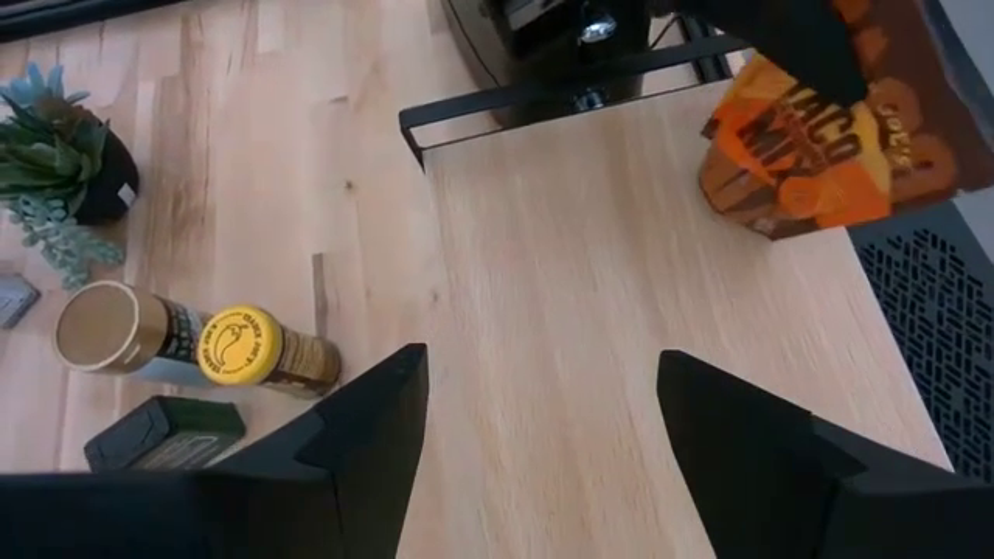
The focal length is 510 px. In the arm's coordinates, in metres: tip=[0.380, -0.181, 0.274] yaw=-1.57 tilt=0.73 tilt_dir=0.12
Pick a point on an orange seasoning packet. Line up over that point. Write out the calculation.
Orange seasoning packet: at (817, 138)
Where the gripper would land: (554, 424)
Gap right in the picture ≈ 0.094 m
Gap up in the picture ≈ 0.086 m
Picture right, in the arm's axes = (cos(yaw), sin(yaw)) = (cos(-1.57), sin(-1.57)) = (0.001, -1.000)
Picture up, in the arm's axes = (-sin(yaw), cos(yaw)) = (1.000, 0.001)
Move = gap right · picture right + gap up · picture up = 0.094 · (0.001, -1.000) + 0.086 · (1.000, 0.001) = (0.086, -0.094) m
Goal = tip + move = (0.380, -0.181) + (0.086, -0.094) = (0.466, -0.275) m
Distance to move = √(0.086² + (-0.094)²) = 0.127 m
Lined up already (within 0.02 m)? 0.127 ≥ 0.02, so no
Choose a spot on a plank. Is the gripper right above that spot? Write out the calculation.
Plank: at (622, 311)
Where the gripper would land: (554, 424)
Gap right in the picture ≈ 0.034 m
Gap up in the picture ≈ 0.052 m
Picture right, in the arm's axes = (cos(yaw), sin(yaw)) = (cos(-1.57), sin(-1.57)) = (0.001, -1.000)
Picture up, in the arm's axes = (-sin(yaw), cos(yaw)) = (1.000, 0.001)
Move = gap right · picture right + gap up · picture up = 0.034 · (0.001, -1.000) + 0.052 · (1.000, 0.001) = (0.052, -0.034) m
Goal = tip + move = (0.380, -0.181) + (0.052, -0.034) = (0.432, -0.215) m
Distance to move = √(0.052² + (-0.034)²) = 0.062 m
Lined up (within 0.02 m)? 0.062 ≥ 0.02, so no
